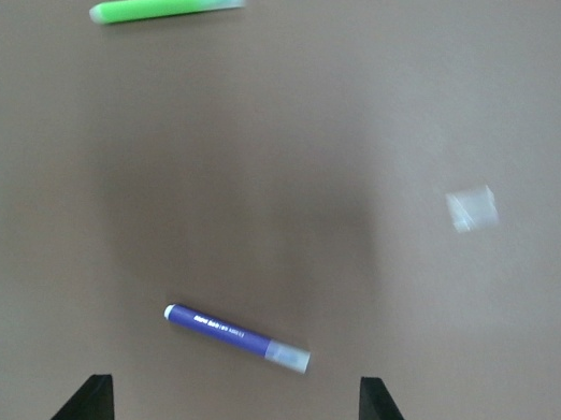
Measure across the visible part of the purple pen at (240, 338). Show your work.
Actual size ≈ 13.0 cm
Opposite edges: (165, 310), (308, 363)
Size in pixels = √((308 - 165)² + (363 - 310)²) = 153 px
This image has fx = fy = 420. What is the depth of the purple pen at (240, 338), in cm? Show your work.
Distance = focal length · actual size / size in pixels = 420 · 13.0 / 153 = 35.7 cm
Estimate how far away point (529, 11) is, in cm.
27.9
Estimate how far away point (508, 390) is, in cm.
31.6
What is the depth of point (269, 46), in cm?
32.4
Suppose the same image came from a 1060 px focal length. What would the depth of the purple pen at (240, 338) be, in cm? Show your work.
Distance = focal length · actual size / size in pixels = 1060 · 13.0 / 153 = 90.1 cm
